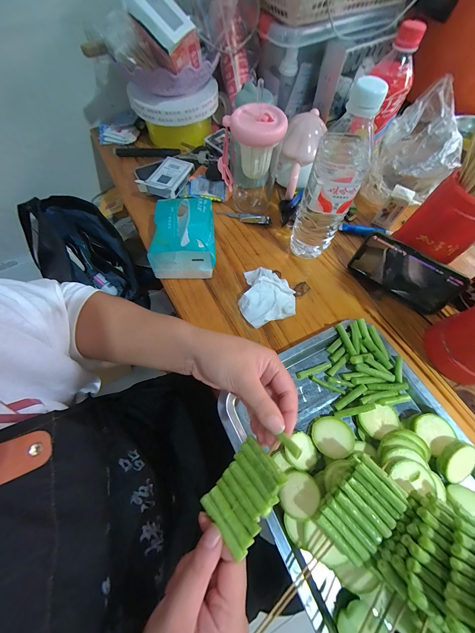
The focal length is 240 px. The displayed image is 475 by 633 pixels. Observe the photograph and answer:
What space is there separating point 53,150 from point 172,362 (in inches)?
30.59

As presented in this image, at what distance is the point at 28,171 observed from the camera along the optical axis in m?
0.672

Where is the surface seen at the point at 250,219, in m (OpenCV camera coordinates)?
(0.024, -0.183, 0.454)

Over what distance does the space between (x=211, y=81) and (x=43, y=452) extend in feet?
2.176

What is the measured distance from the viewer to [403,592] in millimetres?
204

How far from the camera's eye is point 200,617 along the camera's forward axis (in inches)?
6.69

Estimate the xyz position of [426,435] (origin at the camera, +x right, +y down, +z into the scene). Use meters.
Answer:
(0.228, 0.144, 0.292)

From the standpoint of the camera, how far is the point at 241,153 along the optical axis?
369 mm

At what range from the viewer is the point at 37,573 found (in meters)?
0.158

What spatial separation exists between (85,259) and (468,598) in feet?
2.890

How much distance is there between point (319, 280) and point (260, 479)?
0.305m

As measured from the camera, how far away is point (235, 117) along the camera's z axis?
1.122 feet

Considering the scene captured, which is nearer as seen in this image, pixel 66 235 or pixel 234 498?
pixel 234 498

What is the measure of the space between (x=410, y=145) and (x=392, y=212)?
0.118 m

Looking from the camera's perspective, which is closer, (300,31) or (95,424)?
(95,424)

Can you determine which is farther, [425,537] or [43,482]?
[425,537]

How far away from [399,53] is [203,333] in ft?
1.499

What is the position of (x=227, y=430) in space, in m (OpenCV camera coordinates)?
(-0.012, 0.138, 0.291)

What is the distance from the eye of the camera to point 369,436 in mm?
296

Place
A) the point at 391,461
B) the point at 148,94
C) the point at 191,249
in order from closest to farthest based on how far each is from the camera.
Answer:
1. the point at 391,461
2. the point at 191,249
3. the point at 148,94

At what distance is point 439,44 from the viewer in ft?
1.614

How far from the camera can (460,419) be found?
318 mm

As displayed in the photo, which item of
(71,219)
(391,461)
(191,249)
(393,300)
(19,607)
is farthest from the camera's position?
(71,219)
